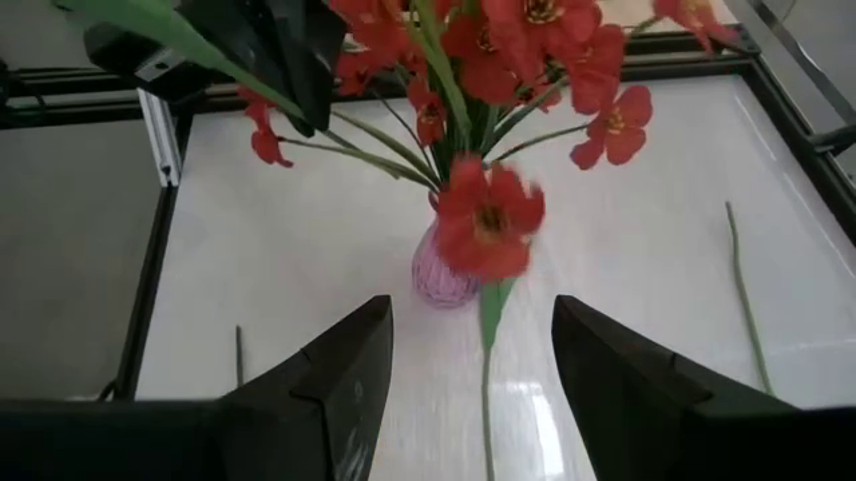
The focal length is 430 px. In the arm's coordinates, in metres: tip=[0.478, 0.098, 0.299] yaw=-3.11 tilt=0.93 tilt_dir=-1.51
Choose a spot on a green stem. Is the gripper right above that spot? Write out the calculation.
Green stem: pixel (486, 361)
Where the gripper would land: (456, 455)
Error right in the picture ≈ 0.028 m
Error up in the picture ≈ 0.076 m
Picture right, in the arm's axes = (cos(yaw), sin(yaw)) = (cos(-3.11), sin(-3.11)) = (-1.000, -0.032)
Picture up, in the arm's axes = (-sin(yaw), cos(yaw)) = (0.032, -1.000)
Move = error right × picture right + error up × picture up = 0.028 × (-1.000, -0.032) + 0.076 × (0.032, -1.000) = (-0.026, -0.077) m
Goal = tip + move = (0.478, 0.098) + (-0.026, -0.077) = (0.452, 0.021) m
Distance to move = √((-0.026)² + (-0.077)²) = 0.081 m
Lined up (within 0.02 m)? 0.081 ≥ 0.02, so no
